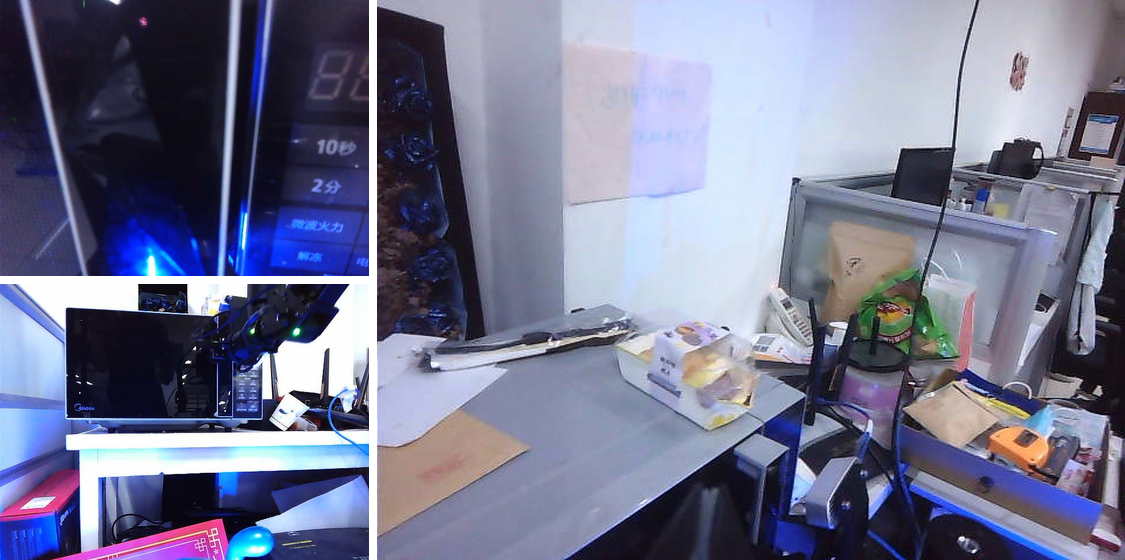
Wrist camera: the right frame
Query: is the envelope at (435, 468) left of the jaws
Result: yes
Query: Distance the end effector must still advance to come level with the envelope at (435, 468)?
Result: 20.2 cm
